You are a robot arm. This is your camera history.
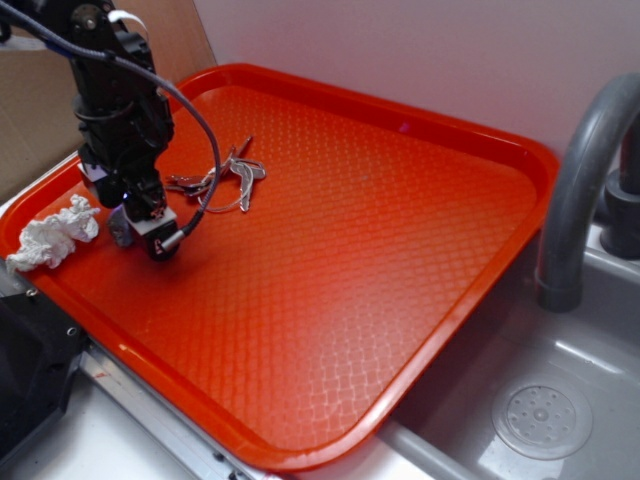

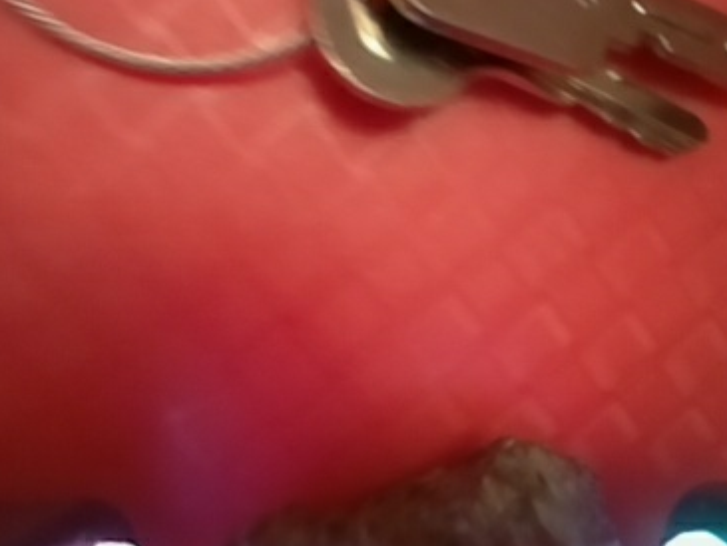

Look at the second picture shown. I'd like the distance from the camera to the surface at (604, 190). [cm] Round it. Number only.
8
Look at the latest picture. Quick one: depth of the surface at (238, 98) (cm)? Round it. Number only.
7
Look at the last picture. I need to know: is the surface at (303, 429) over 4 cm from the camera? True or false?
True
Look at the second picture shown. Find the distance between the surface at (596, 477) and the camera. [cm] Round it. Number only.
8
